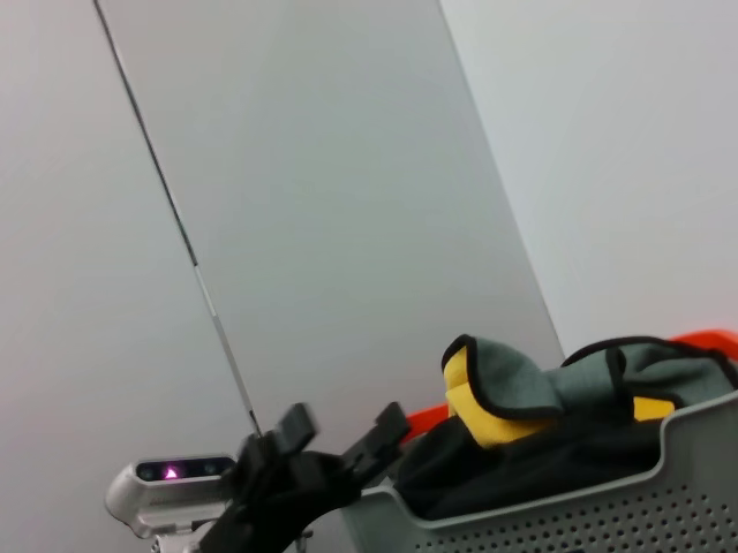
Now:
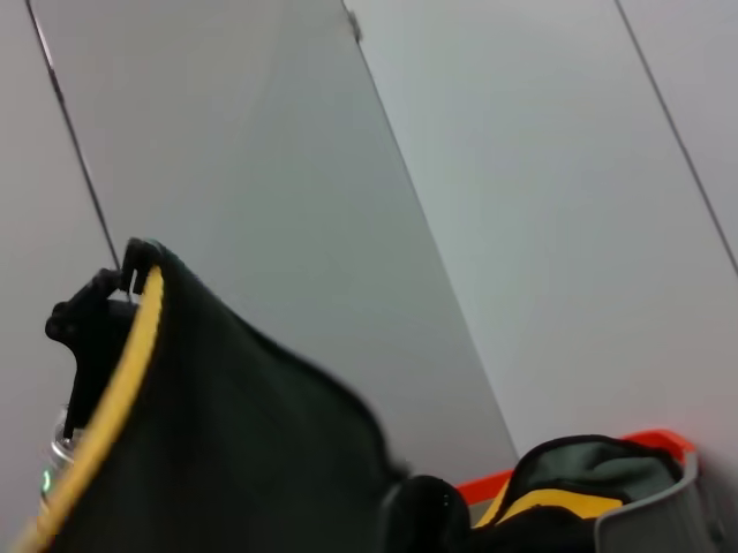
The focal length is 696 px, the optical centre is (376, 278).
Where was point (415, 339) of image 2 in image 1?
[456, 243]
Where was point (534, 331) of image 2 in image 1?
[582, 231]
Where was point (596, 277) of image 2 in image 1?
[653, 172]
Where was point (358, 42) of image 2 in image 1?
out of view
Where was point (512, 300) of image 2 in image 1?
[559, 199]
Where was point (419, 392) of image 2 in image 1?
[460, 296]
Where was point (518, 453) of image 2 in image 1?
[561, 355]
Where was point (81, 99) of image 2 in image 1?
out of view
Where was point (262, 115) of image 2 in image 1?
out of view
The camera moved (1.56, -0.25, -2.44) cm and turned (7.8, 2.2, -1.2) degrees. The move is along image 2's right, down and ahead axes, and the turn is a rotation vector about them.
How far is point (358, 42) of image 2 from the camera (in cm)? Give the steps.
Same point in image 1: out of view, so can't triangulate
Estimated depth ≈ 98.5 cm
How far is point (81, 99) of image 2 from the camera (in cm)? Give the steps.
Same point in image 1: out of view, so can't triangulate
Estimated depth ≈ 84.9 cm
